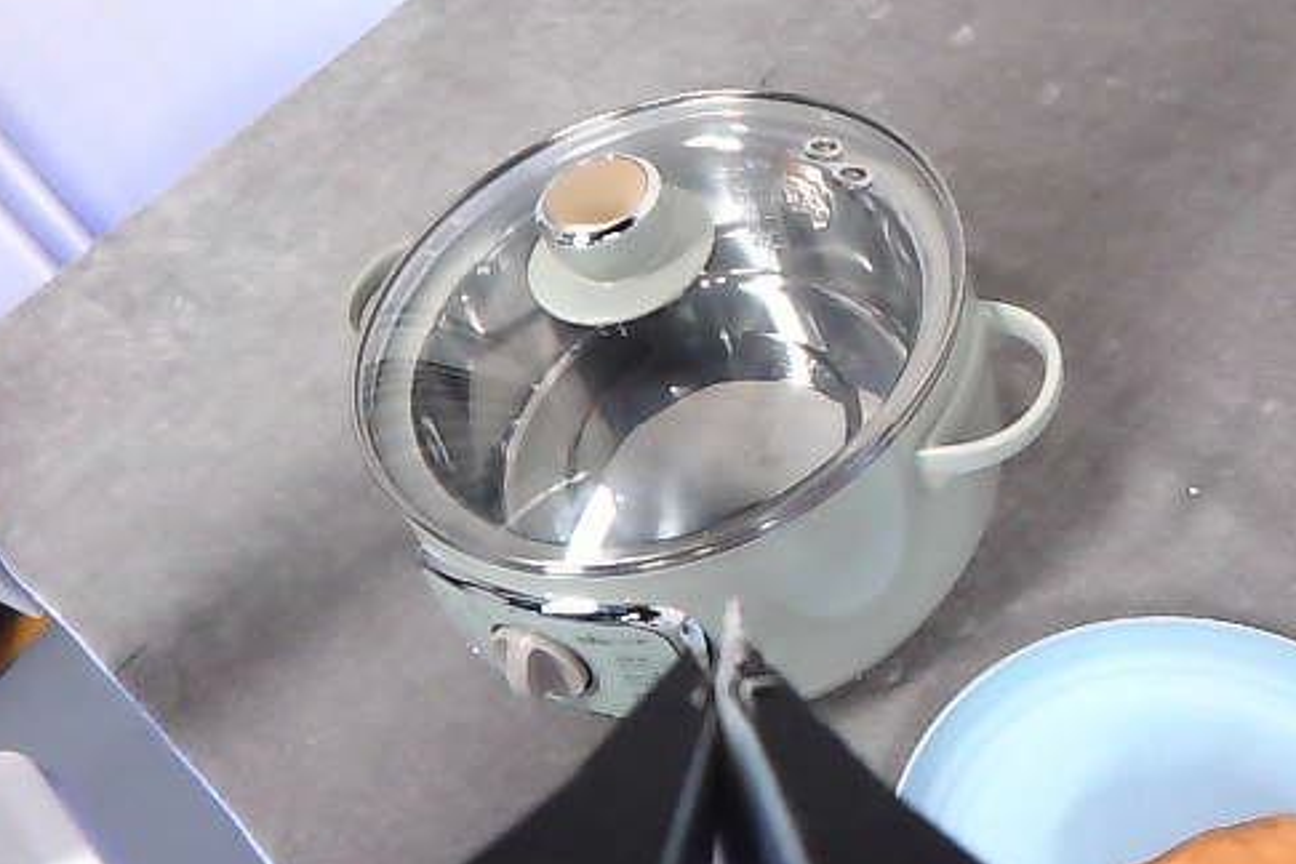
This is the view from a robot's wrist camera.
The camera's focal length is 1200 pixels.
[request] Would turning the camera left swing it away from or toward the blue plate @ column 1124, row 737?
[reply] away from
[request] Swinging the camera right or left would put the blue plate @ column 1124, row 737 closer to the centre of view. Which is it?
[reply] right
